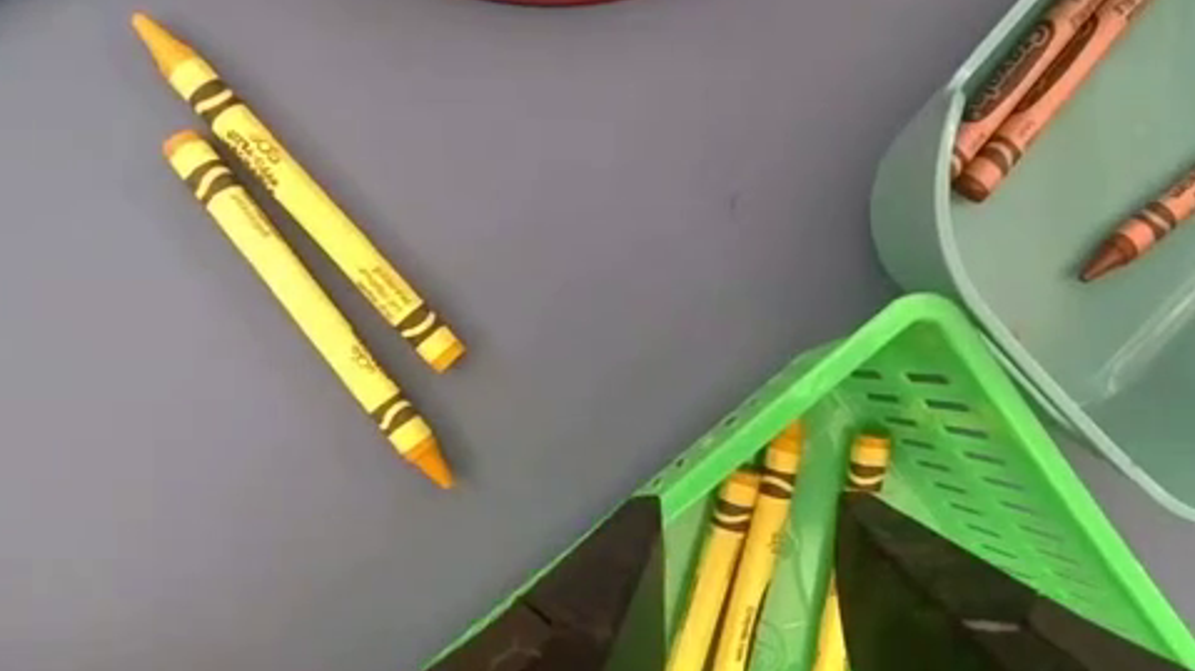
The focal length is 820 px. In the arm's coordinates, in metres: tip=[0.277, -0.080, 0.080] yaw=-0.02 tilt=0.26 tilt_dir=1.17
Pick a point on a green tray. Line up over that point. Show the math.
Green tray: at (911, 380)
Going straight down, the gripper lands at: (718, 495)
Error right in the picture ~ 0.043 m
Error up in the picture ~ 0.017 m
Picture right, in the arm's axes = (cos(yaw), sin(yaw)) = (cos(-0.02), sin(-0.02)) = (1.000, -0.020)
Picture up, in the arm's axes = (-sin(yaw), cos(yaw)) = (0.020, 1.000)
Move = error right * picture right + error up * picture up = 0.043 * (1.000, -0.020) + 0.017 * (0.020, 1.000) = (0.043, 0.016) m
Goal = tip + move = (0.277, -0.080) + (0.043, 0.016) = (0.320, -0.064) m
Length of the move = sqrt(0.043**2 + 0.016**2) = 0.046 m
Lined up already (within 0.02 m)? 0.046 >= 0.02, so no
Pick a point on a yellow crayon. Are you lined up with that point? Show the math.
Yellow crayon: at (240, 130)
Going straight down, the gripper lands at: (718, 495)
Error right in the picture ~ -0.091 m
Error up in the picture ~ 0.067 m
Picture right, in the arm's axes = (cos(yaw), sin(yaw)) = (cos(-0.02), sin(-0.02)) = (1.000, -0.020)
Picture up, in the arm's axes = (-sin(yaw), cos(yaw)) = (0.020, 1.000)
Move = error right * picture right + error up * picture up = -0.091 * (1.000, -0.020) + 0.067 * (0.020, 1.000) = (-0.090, 0.069) m
Goal = tip + move = (0.277, -0.080) + (-0.090, 0.069) = (0.187, -0.011) m
Length of the move = sqrt((-0.090)**2 + 0.069**2) = 0.113 m
Lined up (within 0.02 m)? 0.113 >= 0.02, so no
